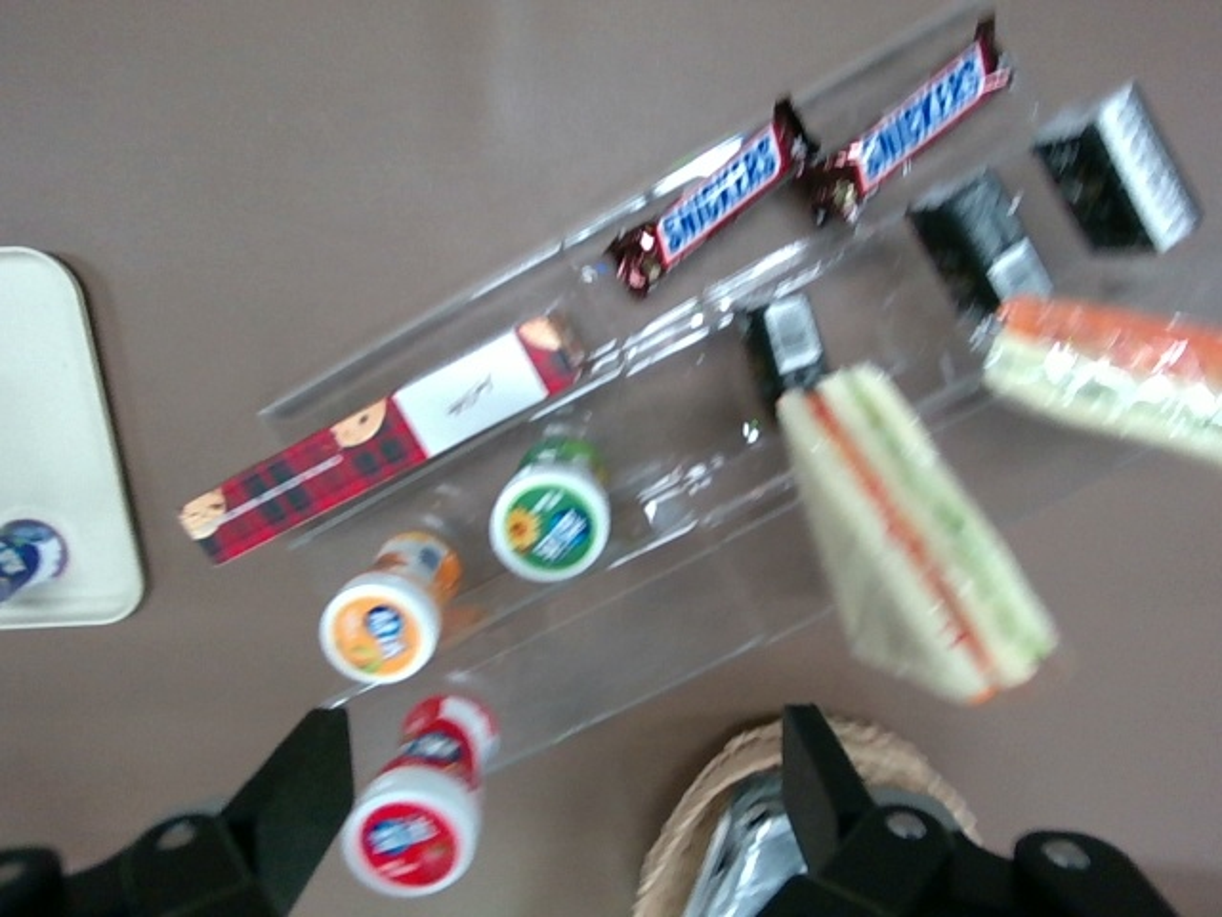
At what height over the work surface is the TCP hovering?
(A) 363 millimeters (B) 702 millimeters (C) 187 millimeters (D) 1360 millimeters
(A)
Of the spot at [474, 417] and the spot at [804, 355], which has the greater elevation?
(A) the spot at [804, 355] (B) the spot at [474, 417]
(A)
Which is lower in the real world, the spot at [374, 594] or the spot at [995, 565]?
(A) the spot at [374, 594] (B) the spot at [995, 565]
(A)
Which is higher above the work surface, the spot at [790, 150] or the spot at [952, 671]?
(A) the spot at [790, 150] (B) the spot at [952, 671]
(B)
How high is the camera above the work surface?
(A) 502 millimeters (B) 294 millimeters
(A)
